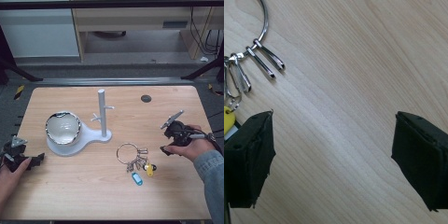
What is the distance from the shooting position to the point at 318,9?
0.199m

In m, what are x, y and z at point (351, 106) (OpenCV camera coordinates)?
(0.014, -0.005, 0.197)

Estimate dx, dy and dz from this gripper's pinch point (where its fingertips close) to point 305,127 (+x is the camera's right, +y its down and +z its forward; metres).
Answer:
(-0.026, 0.008, 0.072)

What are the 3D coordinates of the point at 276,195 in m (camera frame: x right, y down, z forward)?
(-0.052, 0.073, 0.172)

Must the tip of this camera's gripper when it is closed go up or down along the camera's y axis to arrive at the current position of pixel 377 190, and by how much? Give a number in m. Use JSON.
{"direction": "down", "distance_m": 0.068}

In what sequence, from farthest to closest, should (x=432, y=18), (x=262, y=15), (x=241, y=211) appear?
(x=432, y=18) > (x=262, y=15) > (x=241, y=211)

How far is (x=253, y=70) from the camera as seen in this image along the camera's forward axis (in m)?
0.178

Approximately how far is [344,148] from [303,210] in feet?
0.214

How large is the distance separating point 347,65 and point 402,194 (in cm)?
13.6

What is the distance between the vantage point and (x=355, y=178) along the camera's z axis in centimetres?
19.2

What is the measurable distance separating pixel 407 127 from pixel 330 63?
4.83 inches

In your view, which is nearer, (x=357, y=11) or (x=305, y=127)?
(x=305, y=127)

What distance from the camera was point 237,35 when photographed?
17.7 cm

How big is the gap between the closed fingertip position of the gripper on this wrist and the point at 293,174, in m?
0.089

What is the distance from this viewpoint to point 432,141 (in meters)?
0.077

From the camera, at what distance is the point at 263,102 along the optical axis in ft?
0.582

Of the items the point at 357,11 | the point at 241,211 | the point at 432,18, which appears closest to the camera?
the point at 241,211

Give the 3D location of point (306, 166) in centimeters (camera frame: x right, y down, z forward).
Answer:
(-2.7, 4.9, 18.1)

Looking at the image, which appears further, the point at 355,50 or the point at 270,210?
the point at 355,50

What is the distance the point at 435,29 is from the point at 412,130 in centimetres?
18.7

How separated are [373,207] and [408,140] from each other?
5.08 inches

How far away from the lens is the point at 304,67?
7.48 inches

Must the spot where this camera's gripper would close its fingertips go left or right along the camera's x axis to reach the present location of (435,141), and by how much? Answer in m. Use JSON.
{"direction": "right", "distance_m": 0.038}

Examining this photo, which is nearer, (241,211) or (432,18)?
(241,211)

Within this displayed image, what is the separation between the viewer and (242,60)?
17.6cm

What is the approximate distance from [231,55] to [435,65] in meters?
0.205

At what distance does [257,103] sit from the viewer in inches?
6.93
